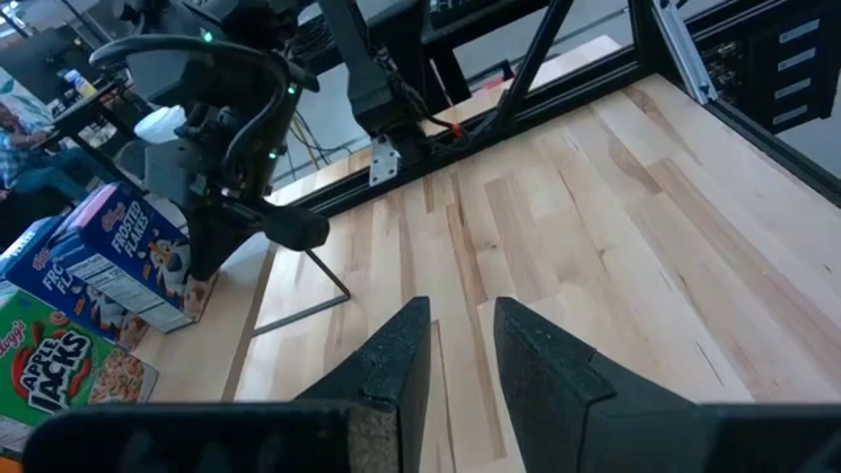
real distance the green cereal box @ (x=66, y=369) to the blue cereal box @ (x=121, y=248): 9.9 cm
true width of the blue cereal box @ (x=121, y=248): 8.2 cm
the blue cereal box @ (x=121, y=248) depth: 34.8 cm
